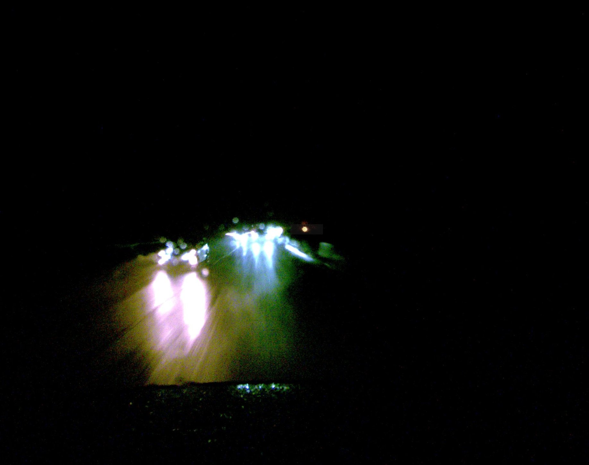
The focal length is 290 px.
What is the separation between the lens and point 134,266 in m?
14.3

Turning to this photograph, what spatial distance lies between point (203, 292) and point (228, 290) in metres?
0.73

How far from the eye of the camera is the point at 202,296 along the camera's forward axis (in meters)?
7.42

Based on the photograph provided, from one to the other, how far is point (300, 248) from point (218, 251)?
7.45 m

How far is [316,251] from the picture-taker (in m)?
15.5

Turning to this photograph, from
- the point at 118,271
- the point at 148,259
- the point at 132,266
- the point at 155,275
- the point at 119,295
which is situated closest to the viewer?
the point at 119,295

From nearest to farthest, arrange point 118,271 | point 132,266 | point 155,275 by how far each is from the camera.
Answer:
point 155,275 → point 118,271 → point 132,266

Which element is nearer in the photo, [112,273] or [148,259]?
[112,273]

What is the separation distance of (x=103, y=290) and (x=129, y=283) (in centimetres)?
115

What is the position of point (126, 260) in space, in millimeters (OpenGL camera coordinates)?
(-10695, -1791, -17343)

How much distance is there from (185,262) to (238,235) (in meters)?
38.3

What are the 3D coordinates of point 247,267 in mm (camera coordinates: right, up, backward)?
(-2115, -1620, -13168)

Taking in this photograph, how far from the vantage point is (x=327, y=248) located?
1307 cm

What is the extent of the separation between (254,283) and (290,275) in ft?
5.97

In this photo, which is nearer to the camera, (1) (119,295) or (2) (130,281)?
(1) (119,295)

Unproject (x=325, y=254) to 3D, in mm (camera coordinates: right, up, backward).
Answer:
(1348, -967, -13371)

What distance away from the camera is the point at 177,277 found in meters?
11.2

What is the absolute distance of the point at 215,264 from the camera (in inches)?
587

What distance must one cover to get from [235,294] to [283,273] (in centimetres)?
391

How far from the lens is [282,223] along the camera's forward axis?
430 cm

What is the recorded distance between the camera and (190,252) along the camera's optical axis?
12.0 meters

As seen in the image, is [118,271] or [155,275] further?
[118,271]

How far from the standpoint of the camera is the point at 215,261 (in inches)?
633
